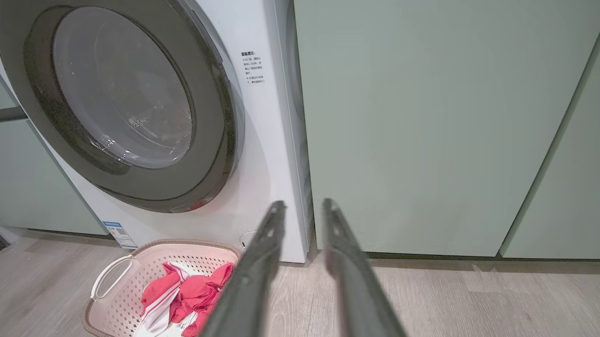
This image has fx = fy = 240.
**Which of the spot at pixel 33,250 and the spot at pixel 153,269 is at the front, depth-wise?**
the spot at pixel 153,269

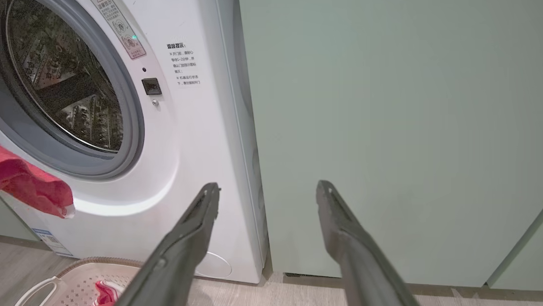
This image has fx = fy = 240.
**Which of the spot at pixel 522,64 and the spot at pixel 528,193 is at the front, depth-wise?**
the spot at pixel 522,64

